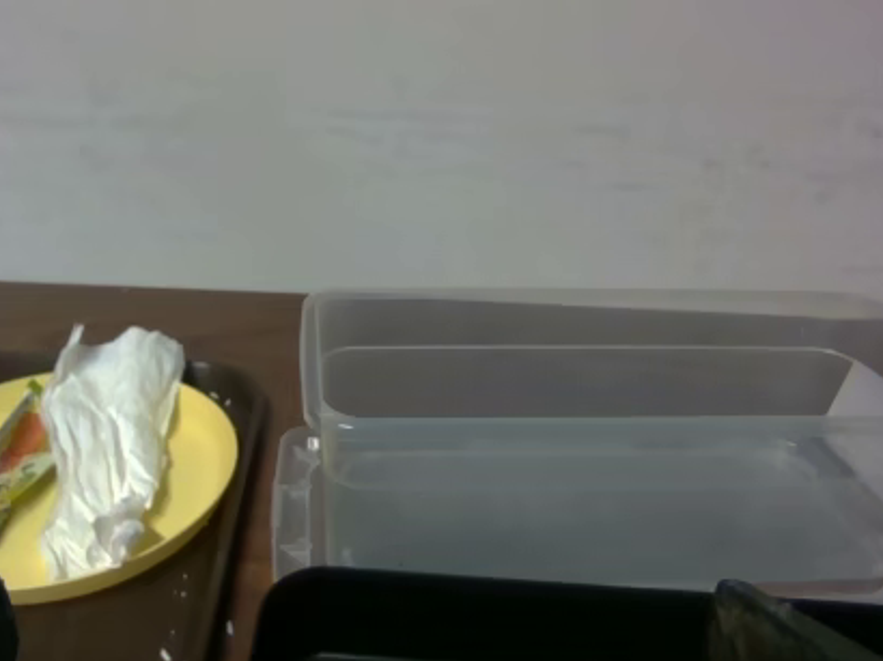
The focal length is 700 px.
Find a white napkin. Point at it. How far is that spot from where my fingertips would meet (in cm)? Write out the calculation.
Where the fingertips would meet: at (347, 641), depth ~ 9.5 cm
White napkin: at (113, 388), depth ~ 40.5 cm
Ahead = object depth - fingertip depth = 40.5 - 9.5 = 31.0 cm
Right of the fingertips ~ -13.6 cm
Down from the fingertips ~ -3.2 cm
Straight-line distance = sqrt(ahead**2 + right**2 + down**2) = sqrt(31.0**2 + (-13.6)**2 + (-3.2)**2) = 34.0 cm
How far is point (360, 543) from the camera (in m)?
0.308
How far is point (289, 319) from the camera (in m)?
0.576
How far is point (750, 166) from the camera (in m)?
0.560
